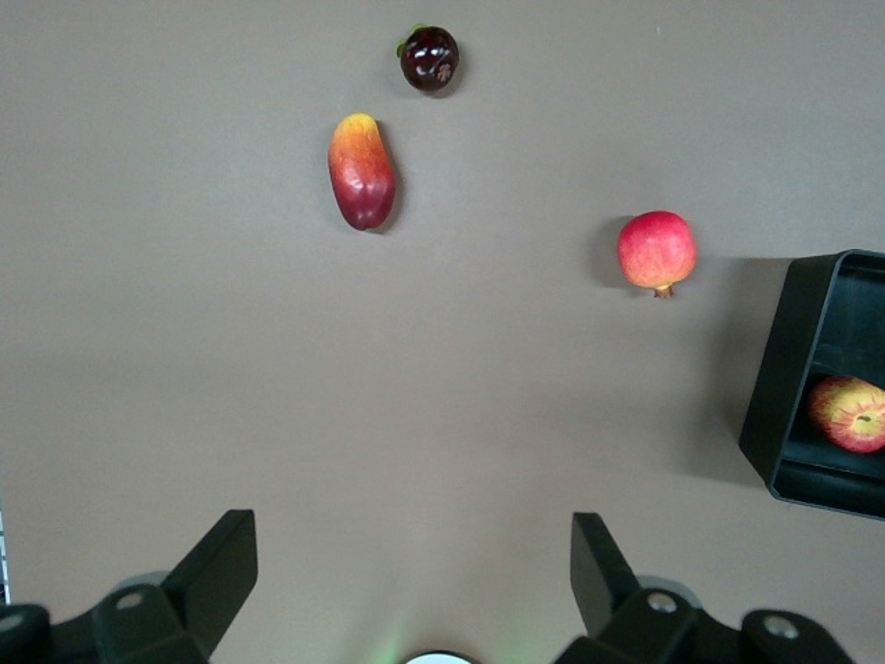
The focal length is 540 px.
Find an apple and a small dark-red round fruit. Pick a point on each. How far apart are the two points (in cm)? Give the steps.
Apple: pixel (846, 407), depth ≈ 52.0 cm
Small dark-red round fruit: pixel (429, 54), depth ≈ 53.5 cm
Offset across the image ≈ 54.0 cm
Depth offset = 53.5 - 52.0 = 1.5 cm
Distance = sqrt(offset across the image^2 + depth offset^2) = sqrt(54.0^2 + 1.5^2) = 54.0 cm
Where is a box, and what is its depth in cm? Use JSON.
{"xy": [846, 345], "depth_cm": 57.1}
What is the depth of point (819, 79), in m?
0.53
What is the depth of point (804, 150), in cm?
54.6
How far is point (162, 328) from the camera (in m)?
0.68
